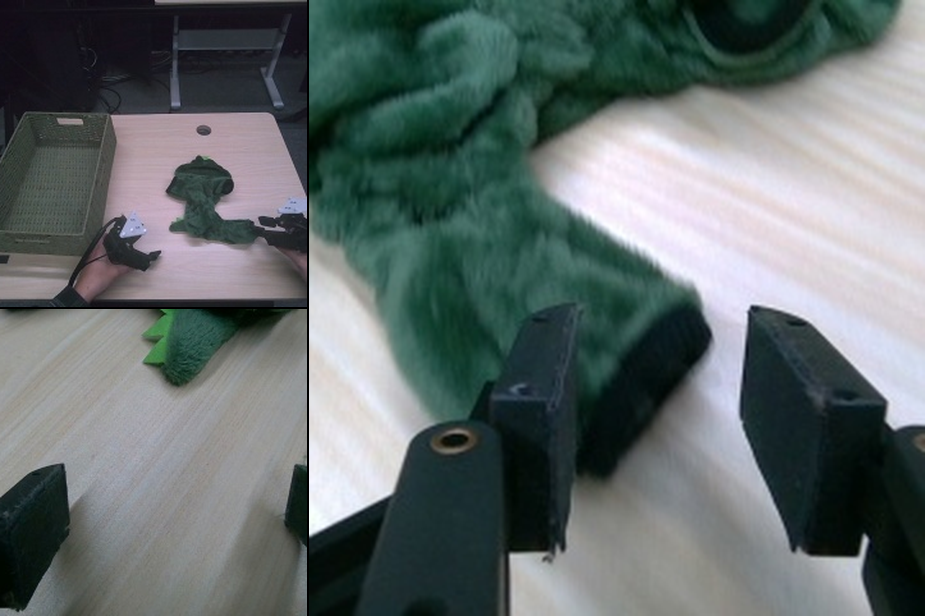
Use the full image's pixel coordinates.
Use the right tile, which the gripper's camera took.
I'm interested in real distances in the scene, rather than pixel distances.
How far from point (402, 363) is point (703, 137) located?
11.8 cm

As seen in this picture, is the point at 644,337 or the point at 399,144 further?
the point at 399,144

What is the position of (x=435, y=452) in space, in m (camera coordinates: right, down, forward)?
(-0.022, 0.017, 0.066)

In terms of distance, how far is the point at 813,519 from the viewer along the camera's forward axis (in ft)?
0.246

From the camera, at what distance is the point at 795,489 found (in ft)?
0.261

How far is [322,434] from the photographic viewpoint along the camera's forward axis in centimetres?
14.5

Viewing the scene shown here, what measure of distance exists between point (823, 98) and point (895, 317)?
0.271ft

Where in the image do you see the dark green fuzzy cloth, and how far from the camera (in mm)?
(474,219), 153 mm

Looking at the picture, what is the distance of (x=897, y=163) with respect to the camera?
6.75 inches

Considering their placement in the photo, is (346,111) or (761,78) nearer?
(346,111)

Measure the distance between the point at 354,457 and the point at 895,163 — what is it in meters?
0.176

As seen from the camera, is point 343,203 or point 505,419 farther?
point 343,203

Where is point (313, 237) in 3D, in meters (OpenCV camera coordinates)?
(-0.099, -0.023, 0.178)

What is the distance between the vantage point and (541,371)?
7.8 cm

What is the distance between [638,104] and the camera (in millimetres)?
193

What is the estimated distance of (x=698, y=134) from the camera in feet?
0.603

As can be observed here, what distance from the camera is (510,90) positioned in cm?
16.6

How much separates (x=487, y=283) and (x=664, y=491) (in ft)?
0.213
